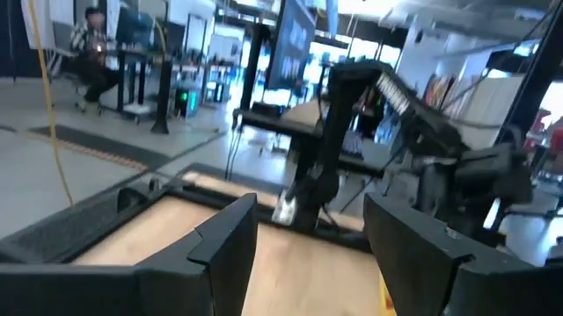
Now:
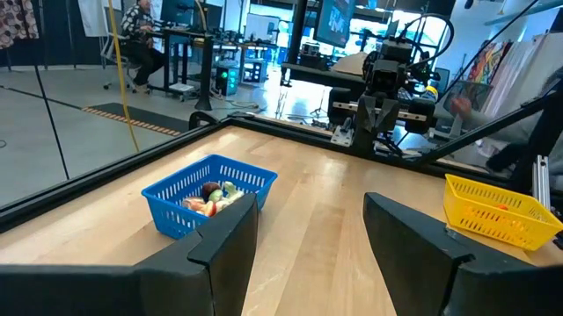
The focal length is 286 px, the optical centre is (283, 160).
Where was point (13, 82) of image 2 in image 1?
out of view
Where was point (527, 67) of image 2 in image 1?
[468, 101]
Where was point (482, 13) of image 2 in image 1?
[430, 48]
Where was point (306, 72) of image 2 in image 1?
[257, 120]
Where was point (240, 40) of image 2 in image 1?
[203, 60]
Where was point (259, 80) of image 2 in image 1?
[221, 101]
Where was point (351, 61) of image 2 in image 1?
[304, 110]
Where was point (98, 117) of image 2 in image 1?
[36, 143]
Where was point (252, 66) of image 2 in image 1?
[215, 86]
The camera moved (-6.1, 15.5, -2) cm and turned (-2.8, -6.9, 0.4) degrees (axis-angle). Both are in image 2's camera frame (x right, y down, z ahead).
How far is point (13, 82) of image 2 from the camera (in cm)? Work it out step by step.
Same point in image 1: out of view, so can't triangulate
Depth: about 355.7 cm
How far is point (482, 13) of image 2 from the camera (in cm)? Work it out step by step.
Same point in image 1: (430, 48)
Lens distortion: small
Corrected for the turn = (430, 48) rotated by (2.8, 6.9, -0.4) degrees = (480, 21)
Shift in y = 21 - 13 = 8 px, too small to triangulate
Depth: about 443.8 cm
